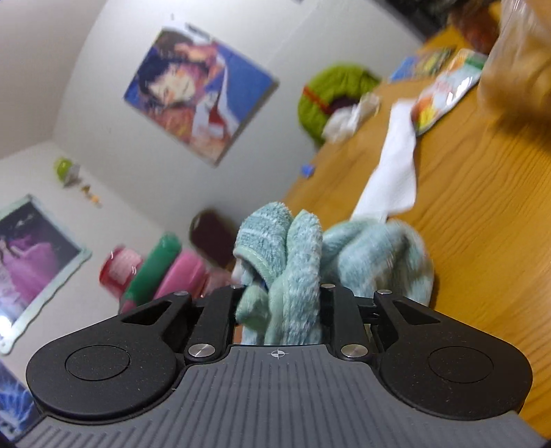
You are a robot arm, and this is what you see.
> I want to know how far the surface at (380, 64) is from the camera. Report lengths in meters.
Depth: 1.35 meters.
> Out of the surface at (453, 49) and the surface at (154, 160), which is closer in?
The surface at (453, 49) is closer to the camera.
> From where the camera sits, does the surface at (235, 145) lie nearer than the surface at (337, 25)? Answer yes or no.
No.
